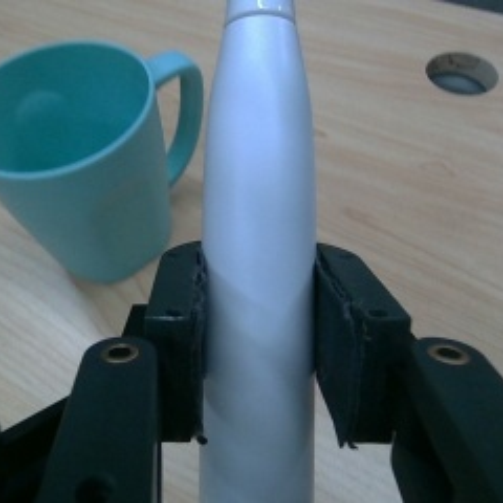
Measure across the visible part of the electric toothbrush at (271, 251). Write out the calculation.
Real size ≈ 2.3 cm
Edge pixels: (203, 251), (315, 252)
Size in pixels = √((315 - 203)² + (252 - 251)²) = 112 px
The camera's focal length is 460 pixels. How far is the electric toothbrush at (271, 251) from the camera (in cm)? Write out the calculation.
Distance = focal length × real size / size in pixels = 460 × 2.3 / 112 = 9.4 cm
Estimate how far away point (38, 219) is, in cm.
20.2
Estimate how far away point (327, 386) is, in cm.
8.8
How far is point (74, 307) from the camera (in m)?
0.252
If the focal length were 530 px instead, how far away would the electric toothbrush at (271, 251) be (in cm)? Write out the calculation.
Distance = focal length × real size / size in pixels = 530 × 2.3 / 112 = 10.9 cm
